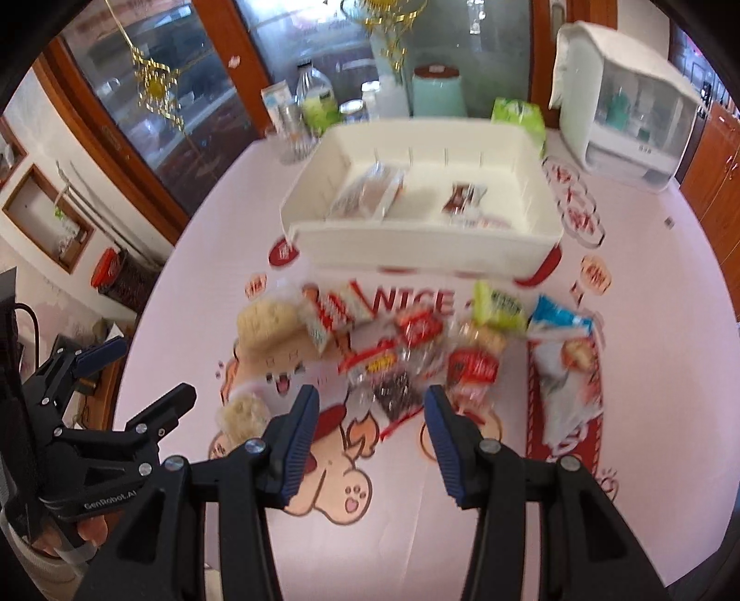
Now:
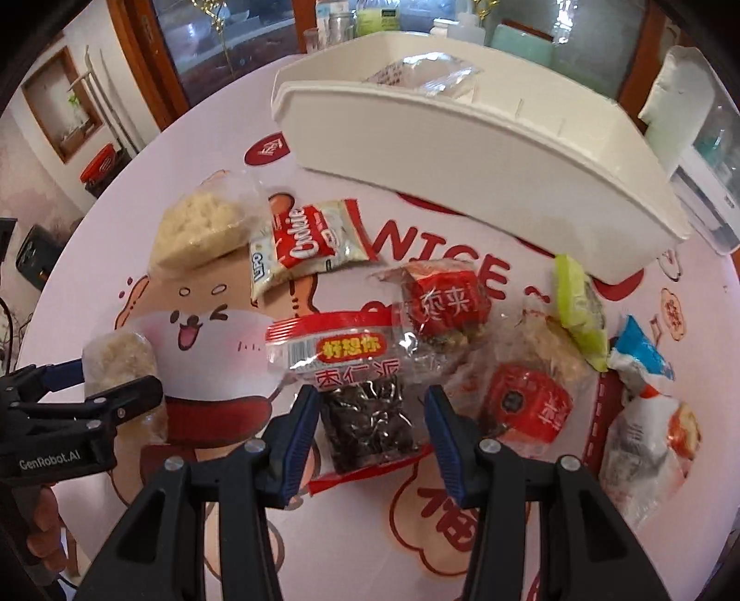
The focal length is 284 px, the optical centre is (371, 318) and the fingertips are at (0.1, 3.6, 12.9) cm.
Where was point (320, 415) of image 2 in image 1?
[372, 399]
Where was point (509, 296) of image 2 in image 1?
[456, 311]
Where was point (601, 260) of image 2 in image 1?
[514, 268]
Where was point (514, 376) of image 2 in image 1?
[459, 355]
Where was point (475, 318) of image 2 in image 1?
[433, 334]
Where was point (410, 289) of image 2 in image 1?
[398, 328]
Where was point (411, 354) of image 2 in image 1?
[408, 359]
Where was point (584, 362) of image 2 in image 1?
[504, 336]
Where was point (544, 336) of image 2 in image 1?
[474, 331]
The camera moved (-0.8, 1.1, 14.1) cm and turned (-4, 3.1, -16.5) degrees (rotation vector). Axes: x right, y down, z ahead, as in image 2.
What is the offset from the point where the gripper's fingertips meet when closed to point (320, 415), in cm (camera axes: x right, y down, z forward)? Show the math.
Match in image 1: (372, 399)
Lens distortion: small
With the camera's turn undone = (372, 399) rotated by (4, -3.1, 16.5) degrees = (337, 373)
Disparity in y = 373 - 415 = -42 px
Pixels from centre = 373 - 318 = 55 px
Depth = (focal length * move down - pixels from centre * move ahead) / disparity = (284 * 1.1 - 55 * 14.1) / (-42) = (312.4 - 775.5) / (-42) = -463.1 / (-42) = 11.0 cm
Right of the camera ~ -2.1 cm
Down from the camera ~ 4.0 cm
From the fingertips = (right, down, depth) - fingertips = (-2.1, 4.0, 11.0) - (0.1, 3.6, 12.9) = (-2.2, 0.4, -1.9) cm
Between the fingers? maybe
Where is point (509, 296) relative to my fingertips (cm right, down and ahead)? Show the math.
Match in image 1: (456, 311)
Lens distortion: too large to triangulate
Depth by eye ~ 16.2 cm
Right of the camera ~ 8.7 cm
Down from the camera ~ -1.4 cm
From the fingertips = (right, down, depth) - fingertips = (8.7, -1.4, 16.2) - (0.1, 3.6, 12.9) = (8.6, -5.0, 3.3) cm
Between the fingers? no
